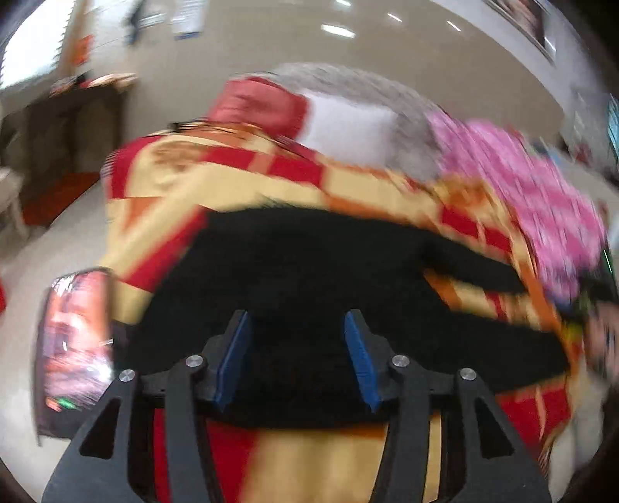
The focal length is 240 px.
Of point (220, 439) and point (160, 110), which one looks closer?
point (220, 439)

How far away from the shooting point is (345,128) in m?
0.810

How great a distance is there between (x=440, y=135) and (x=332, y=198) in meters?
0.871

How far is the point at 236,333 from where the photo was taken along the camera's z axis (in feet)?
0.308

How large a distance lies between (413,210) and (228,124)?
74.5 cm

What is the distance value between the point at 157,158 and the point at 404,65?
1382mm

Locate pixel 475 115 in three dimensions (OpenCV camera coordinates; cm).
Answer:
(116.6, -89.4, 102.8)

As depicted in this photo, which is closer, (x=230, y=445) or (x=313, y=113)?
(x=230, y=445)

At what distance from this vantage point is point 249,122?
812mm

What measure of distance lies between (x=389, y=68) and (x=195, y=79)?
117.0 cm

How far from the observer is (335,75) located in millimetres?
854

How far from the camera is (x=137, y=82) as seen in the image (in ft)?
3.518

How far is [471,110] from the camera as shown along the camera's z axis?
1.018 metres

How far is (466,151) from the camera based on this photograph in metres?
0.889

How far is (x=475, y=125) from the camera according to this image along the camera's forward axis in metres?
1.009

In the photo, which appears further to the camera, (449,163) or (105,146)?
(105,146)

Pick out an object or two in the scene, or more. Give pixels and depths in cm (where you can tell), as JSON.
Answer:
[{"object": "pink blanket", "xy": [534, 186]}, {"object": "black pants", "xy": [310, 279]}, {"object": "white pillow", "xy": [348, 124], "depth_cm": 81.1}]

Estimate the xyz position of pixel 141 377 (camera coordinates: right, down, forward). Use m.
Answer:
(-0.057, 0.046, 0.066)
